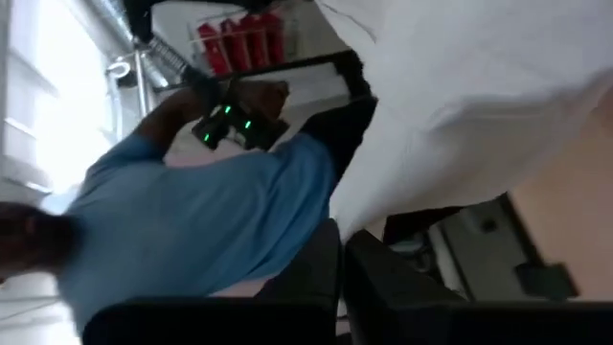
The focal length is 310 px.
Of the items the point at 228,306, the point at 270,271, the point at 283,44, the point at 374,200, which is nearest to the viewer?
the point at 228,306

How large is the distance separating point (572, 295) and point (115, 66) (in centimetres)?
501.7

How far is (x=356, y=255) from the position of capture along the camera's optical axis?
0.261 ft

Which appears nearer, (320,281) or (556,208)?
(320,281)

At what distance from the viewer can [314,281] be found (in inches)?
2.42

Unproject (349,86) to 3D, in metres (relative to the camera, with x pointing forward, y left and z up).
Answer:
(2.297, -0.293, 0.649)

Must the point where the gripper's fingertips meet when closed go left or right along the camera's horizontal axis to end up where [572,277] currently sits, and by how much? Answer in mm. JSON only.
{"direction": "right", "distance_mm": 185}

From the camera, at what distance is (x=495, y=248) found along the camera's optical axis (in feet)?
1.000

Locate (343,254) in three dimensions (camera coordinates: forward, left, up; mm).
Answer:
(89, -10, -23)

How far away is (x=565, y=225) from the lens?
22.4cm

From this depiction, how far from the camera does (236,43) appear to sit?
4403mm

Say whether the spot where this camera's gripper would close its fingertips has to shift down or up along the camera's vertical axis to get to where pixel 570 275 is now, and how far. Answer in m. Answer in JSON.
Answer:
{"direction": "down", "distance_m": 0.057}

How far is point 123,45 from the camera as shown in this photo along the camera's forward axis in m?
4.091

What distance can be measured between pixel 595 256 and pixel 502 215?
0.080 metres

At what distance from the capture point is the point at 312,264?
69 millimetres

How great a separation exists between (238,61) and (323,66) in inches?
92.21

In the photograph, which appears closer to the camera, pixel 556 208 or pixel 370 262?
pixel 370 262

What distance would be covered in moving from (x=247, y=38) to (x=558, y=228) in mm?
4688

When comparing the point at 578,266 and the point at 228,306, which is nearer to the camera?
the point at 228,306

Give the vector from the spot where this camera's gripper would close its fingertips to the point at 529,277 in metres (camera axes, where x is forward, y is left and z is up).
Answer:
(0.156, -0.179, -0.070)

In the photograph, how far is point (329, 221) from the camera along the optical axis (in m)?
0.098

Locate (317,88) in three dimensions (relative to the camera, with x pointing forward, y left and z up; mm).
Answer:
(2308, -60, 637)

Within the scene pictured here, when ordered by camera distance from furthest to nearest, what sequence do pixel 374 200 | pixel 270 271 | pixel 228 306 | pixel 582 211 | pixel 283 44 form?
pixel 283 44 > pixel 270 271 > pixel 582 211 > pixel 374 200 > pixel 228 306

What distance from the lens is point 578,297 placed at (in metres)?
0.228

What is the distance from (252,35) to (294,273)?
4.793m

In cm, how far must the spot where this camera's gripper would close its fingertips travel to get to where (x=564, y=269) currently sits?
22.8

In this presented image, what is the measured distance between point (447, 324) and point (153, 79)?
457.9cm
